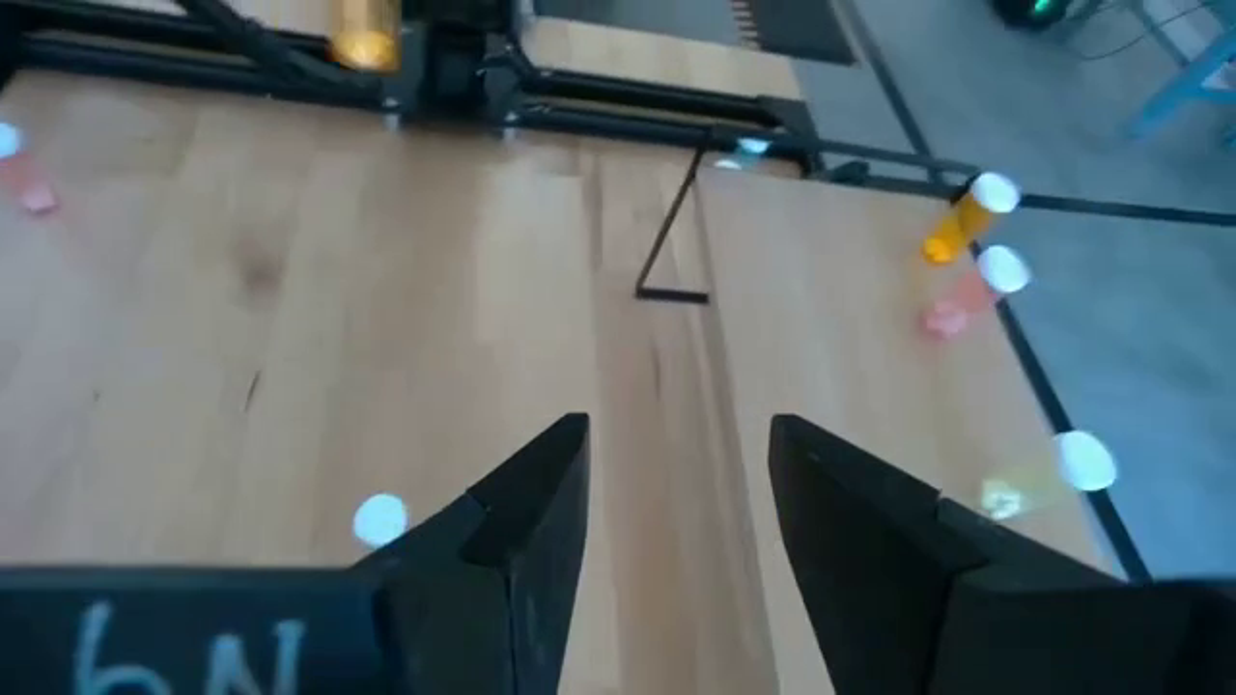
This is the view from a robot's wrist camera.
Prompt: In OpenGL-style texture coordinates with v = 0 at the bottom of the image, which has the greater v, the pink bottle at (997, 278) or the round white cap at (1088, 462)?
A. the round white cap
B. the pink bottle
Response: B

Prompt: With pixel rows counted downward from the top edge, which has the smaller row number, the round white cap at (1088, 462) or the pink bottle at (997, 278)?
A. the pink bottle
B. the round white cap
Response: A

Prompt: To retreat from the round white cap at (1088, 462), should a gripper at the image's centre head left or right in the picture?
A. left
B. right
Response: A

